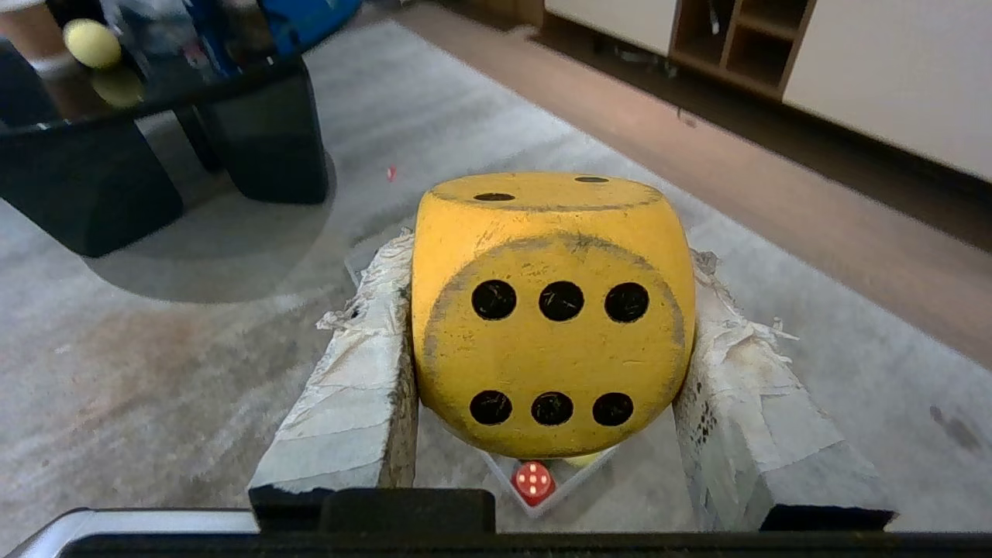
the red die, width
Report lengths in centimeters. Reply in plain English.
5.1 cm or so.
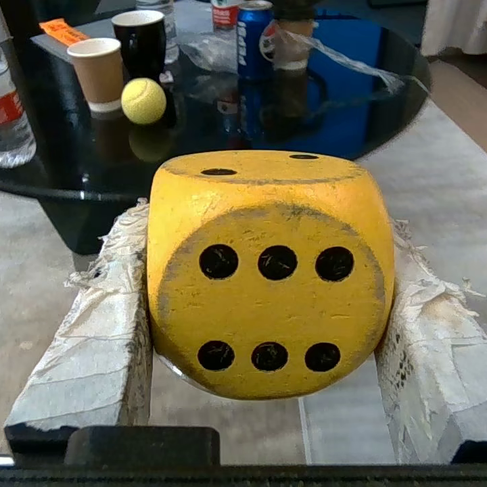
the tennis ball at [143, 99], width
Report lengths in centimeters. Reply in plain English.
6.4 cm or so.
